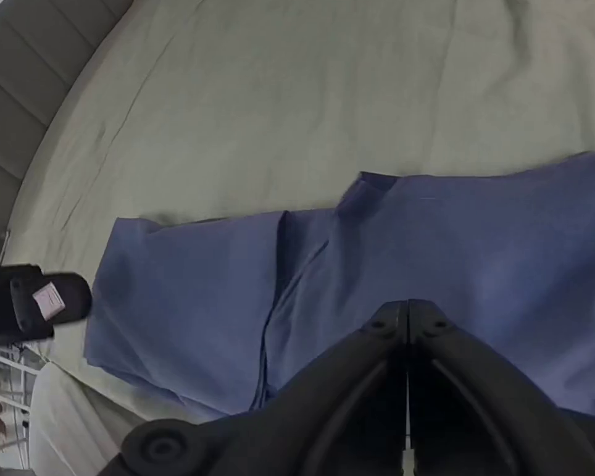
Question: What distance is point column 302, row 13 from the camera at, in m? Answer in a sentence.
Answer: Point column 302, row 13 appears at a camera distance of 0.370 meters.

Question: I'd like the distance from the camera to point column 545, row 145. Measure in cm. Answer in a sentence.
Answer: The distance between the lens and point column 545, row 145 is 17.8 centimeters.

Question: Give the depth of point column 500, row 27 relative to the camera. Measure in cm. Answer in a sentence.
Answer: From the viewpoint of this photo, point column 500, row 27 is 22.2 centimeters away.

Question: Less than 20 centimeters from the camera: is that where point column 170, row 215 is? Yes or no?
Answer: No.

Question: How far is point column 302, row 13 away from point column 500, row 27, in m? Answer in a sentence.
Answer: The direct distance between point column 302, row 13 and point column 500, row 27 works out to 0.246 meters.

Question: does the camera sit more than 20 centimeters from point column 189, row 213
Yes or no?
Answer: Yes.

